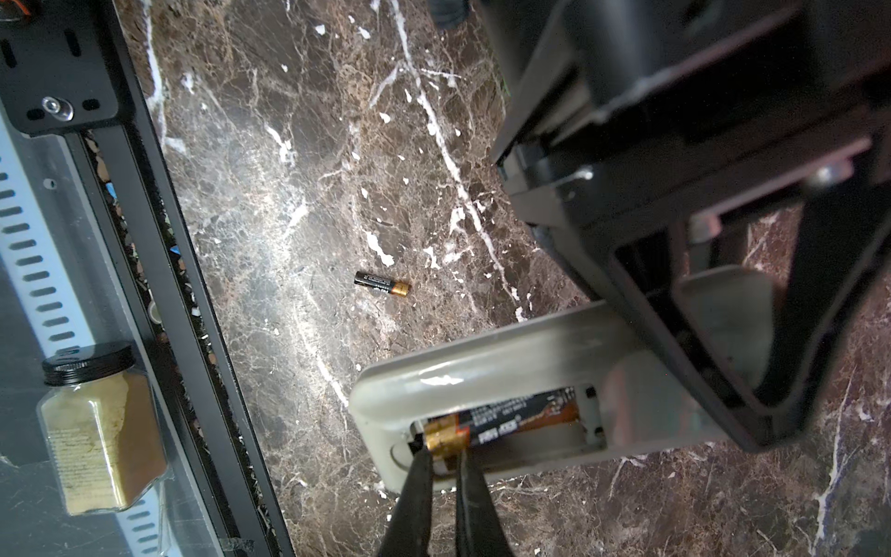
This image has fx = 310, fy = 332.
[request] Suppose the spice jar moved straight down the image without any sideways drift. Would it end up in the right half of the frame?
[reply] no
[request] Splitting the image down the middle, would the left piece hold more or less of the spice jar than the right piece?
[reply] more
